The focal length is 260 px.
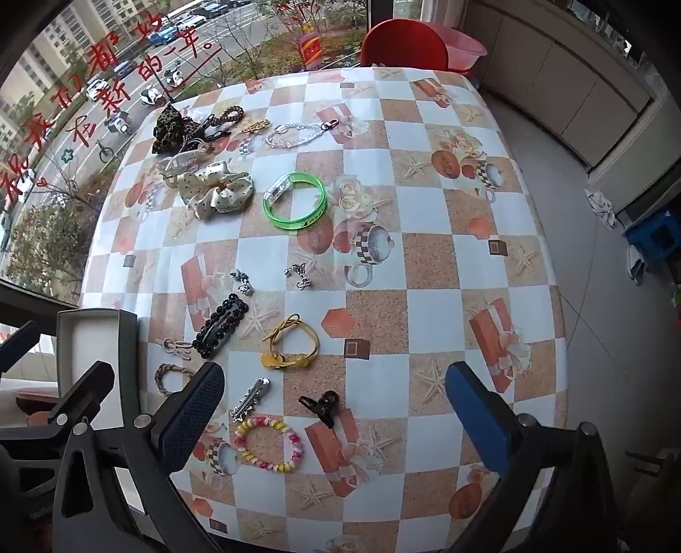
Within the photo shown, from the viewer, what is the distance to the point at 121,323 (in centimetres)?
24.8

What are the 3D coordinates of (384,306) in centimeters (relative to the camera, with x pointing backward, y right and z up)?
(-26.9, 5.3, -1.7)

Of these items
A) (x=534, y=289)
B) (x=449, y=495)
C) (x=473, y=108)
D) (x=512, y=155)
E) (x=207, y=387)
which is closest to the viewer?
(x=207, y=387)

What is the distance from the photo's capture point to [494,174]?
29.5 cm

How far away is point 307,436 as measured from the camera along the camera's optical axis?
241 millimetres

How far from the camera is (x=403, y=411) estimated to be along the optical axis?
0.789ft

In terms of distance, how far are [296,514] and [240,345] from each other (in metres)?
0.21

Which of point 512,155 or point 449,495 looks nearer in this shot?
point 449,495

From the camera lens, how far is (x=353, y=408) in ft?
0.81

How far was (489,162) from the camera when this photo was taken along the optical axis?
0.987 ft

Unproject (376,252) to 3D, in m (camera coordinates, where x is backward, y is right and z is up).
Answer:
(-0.284, 0.047, 0.041)

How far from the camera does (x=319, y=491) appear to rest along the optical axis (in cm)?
22.3

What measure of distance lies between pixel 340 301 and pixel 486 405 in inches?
8.21

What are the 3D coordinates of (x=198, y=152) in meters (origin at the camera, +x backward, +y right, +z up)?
(-0.330, -0.212, 0.218)

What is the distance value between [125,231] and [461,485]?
59.6cm

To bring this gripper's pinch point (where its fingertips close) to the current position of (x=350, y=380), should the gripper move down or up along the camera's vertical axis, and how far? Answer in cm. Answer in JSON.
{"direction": "down", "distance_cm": 5.4}

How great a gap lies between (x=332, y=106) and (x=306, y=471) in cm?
51.5

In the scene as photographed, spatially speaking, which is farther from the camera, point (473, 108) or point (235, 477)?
point (473, 108)

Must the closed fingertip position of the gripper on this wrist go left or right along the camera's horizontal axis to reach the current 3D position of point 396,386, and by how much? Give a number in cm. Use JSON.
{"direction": "right", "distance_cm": 6.3}

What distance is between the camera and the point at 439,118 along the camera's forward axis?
0.33 m

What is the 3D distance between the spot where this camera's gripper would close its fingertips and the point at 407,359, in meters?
0.15

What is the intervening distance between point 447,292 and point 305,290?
0.508ft

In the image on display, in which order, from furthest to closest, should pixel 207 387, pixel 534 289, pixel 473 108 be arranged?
pixel 473 108
pixel 534 289
pixel 207 387

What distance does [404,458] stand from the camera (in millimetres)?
226

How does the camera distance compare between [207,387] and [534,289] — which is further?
[534,289]

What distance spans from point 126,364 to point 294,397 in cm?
22.2

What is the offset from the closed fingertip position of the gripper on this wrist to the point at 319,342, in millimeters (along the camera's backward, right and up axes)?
(-136, -15, -17)
